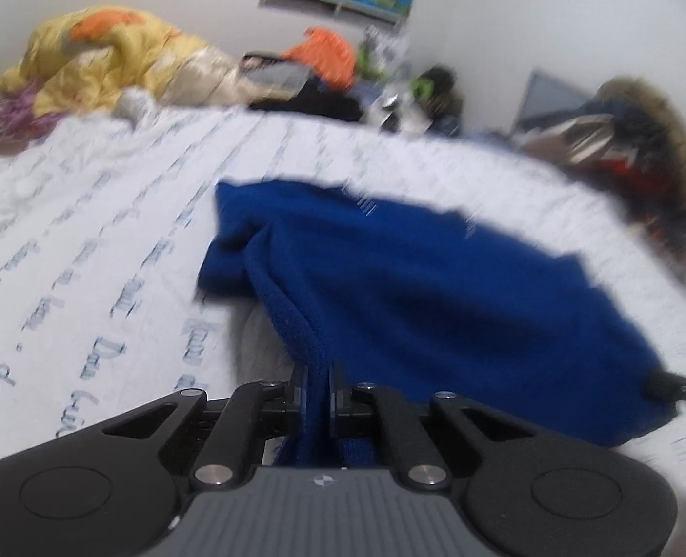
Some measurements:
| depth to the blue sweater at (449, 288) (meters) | 0.279 |
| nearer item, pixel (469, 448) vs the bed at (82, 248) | pixel (469, 448) |
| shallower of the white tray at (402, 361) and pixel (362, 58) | not found |
